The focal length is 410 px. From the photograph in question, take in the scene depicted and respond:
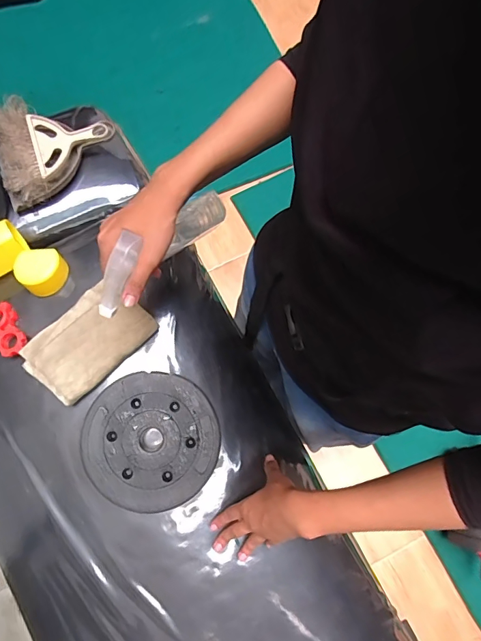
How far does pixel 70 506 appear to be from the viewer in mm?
523

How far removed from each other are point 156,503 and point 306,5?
5.583 ft

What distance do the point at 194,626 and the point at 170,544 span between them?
10.3 centimetres

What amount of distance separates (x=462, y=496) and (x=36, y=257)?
575 mm

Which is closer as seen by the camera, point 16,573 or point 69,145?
point 16,573

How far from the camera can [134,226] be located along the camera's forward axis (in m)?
0.396

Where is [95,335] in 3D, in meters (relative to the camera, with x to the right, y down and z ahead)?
(-0.198, 0.021, 0.545)

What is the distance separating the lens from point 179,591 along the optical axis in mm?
517

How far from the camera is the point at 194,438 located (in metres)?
0.524

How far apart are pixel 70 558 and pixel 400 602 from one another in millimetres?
985

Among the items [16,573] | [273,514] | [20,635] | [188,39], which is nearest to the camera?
[273,514]

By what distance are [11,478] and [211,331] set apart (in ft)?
1.119

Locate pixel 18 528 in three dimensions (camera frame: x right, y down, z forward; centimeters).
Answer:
(-29.3, 27.5, 51.5)

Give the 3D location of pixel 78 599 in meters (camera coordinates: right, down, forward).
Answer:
(-0.212, 0.363, 0.508)

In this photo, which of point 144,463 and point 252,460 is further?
point 252,460

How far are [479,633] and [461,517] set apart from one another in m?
1.100

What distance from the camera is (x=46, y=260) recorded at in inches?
22.06

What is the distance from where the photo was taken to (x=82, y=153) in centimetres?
66.8

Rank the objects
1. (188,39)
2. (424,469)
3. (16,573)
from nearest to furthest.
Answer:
(424,469), (16,573), (188,39)

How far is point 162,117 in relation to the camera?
69.61 inches

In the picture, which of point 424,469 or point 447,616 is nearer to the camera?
point 424,469

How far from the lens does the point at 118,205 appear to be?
0.690m

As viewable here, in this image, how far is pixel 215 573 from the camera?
520 mm
